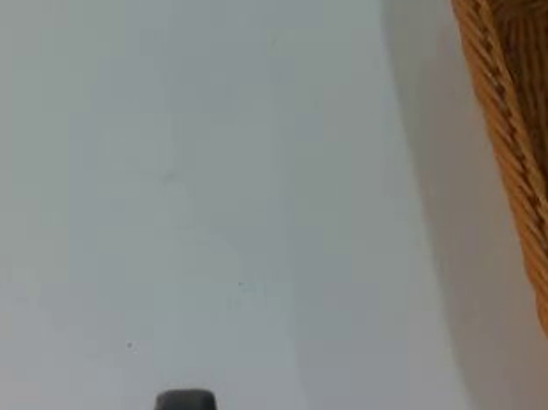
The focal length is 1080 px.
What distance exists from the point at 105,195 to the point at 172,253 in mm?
48

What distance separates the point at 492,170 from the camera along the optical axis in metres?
0.52

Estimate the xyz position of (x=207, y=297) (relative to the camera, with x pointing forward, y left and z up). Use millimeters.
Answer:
(476, 29, -41)

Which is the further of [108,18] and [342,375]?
[108,18]

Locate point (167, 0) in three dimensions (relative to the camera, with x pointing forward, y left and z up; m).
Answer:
(0.600, 0.060, 0.114)

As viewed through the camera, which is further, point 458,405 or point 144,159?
point 144,159

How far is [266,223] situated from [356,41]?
5.23 inches

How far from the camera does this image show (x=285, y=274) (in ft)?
1.59

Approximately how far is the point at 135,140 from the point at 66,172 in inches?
1.49

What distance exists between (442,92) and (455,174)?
2.14 inches

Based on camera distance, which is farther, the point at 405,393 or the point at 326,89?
the point at 326,89

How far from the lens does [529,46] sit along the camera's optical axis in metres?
0.56

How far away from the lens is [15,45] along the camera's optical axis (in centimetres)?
57.8

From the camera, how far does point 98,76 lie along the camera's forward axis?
562 mm

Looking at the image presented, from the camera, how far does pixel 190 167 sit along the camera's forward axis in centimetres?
52.4

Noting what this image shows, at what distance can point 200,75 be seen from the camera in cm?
56.3

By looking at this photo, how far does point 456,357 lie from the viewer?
0.46 metres

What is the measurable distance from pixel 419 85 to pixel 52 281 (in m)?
0.21

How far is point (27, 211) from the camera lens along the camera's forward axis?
507 millimetres

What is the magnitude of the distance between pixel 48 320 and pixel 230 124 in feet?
0.45

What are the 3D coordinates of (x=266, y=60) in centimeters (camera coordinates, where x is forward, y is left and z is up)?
(56.9, 0.4, 7.6)
